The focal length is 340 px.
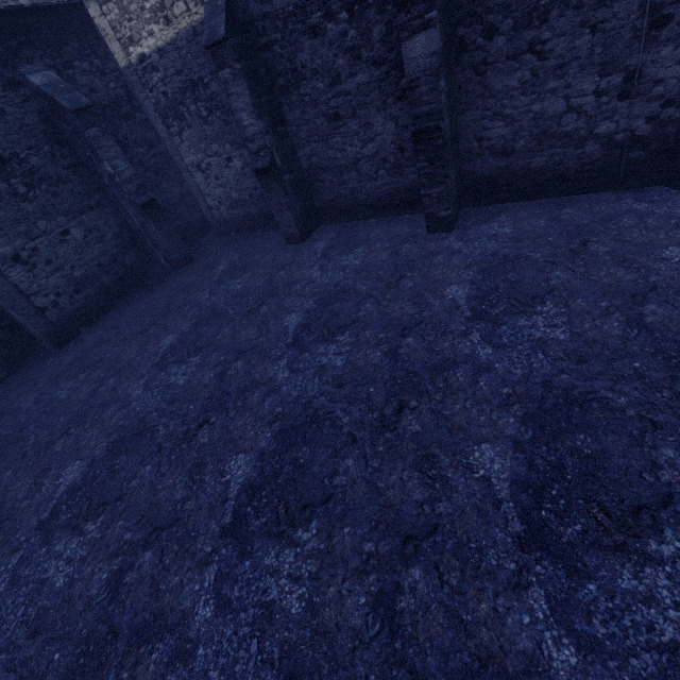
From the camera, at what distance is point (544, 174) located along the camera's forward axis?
741 cm

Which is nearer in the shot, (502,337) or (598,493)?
(598,493)

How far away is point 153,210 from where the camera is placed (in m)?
10.6

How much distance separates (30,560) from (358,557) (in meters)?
4.76

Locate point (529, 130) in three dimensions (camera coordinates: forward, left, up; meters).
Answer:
(6.98, -3.90, 4.31)

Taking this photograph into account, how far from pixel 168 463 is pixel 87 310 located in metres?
7.55

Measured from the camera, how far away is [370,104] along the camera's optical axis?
784 cm

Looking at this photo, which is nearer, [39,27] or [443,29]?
[443,29]

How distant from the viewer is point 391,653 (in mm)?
2920

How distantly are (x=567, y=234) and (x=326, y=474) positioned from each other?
6.26 meters

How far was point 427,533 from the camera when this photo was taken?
138 inches

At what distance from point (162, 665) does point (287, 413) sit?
2.99 meters

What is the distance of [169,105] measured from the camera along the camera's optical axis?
393 inches

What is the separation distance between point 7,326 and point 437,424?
11.6 m

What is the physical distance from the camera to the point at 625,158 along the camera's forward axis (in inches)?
263

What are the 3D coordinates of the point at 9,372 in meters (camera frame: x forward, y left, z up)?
(9.42, 9.17, -0.90)

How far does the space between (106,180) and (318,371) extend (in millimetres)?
9398

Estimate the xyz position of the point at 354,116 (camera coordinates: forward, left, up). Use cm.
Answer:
(815, -34, 536)

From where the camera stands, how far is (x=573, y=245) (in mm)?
6203

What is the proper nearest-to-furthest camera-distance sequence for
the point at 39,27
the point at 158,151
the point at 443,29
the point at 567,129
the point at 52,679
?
the point at 52,679 < the point at 443,29 < the point at 567,129 < the point at 39,27 < the point at 158,151

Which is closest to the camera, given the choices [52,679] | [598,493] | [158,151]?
[598,493]

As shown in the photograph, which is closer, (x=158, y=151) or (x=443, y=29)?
(x=443, y=29)

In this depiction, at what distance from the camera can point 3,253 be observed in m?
8.58
